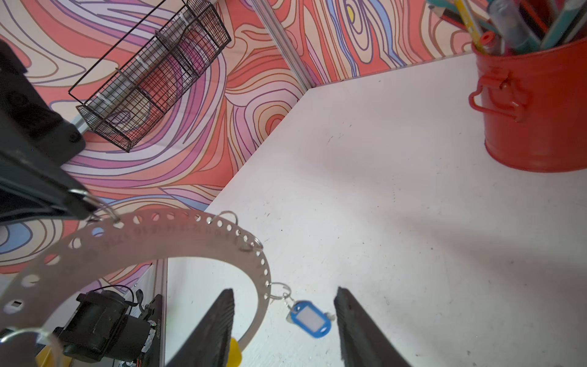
Tapping the yellow segment at (235, 356) on its right side as the camera sees it: will that move the yellow segment at (235, 356) away from the red pencil cup at (522, 79)? yes
For a person standing where the camera is and facing the same way, which hand, right or left, is nearer to the red pencil cup at (522, 79)? right
